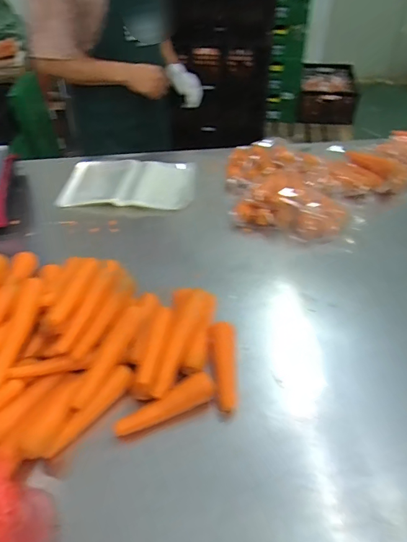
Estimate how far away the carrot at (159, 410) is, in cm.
61.8
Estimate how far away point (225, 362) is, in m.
0.654
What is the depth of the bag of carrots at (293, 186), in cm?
100.1
